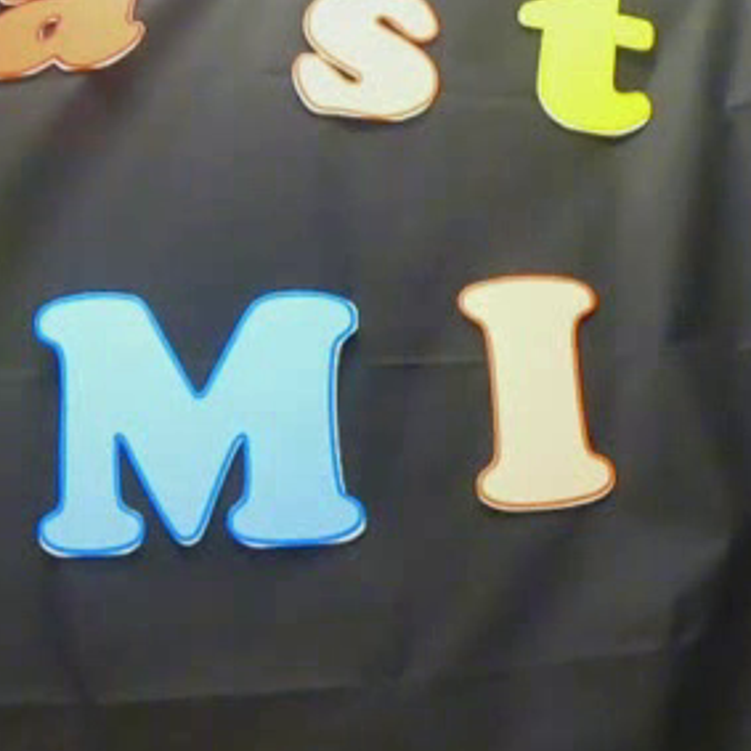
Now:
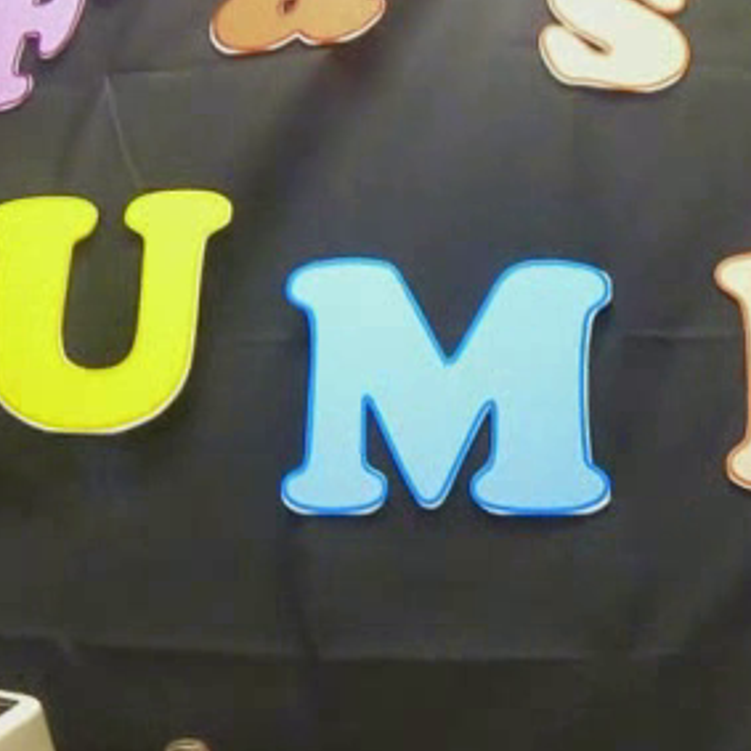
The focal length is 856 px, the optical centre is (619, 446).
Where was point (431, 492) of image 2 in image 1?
[188, 528]
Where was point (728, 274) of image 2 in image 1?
[470, 301]
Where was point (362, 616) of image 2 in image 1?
[130, 658]
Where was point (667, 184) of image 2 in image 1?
[411, 212]
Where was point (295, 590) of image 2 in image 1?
[62, 634]
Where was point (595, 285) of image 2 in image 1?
[342, 315]
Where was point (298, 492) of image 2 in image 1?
[55, 534]
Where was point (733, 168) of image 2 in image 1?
[477, 195]
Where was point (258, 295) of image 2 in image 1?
[7, 333]
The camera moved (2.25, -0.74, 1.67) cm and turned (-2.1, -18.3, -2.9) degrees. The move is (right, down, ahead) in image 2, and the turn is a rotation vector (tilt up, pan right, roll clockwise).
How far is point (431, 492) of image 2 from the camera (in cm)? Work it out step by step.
Same point in image 1: (188, 528)
Lens distortion: too large to triangulate
Depth ≈ 88.7 cm
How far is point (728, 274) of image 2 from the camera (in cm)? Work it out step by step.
Same point in image 1: (470, 301)
Lens distortion: too large to triangulate
Depth ≈ 94.3 cm
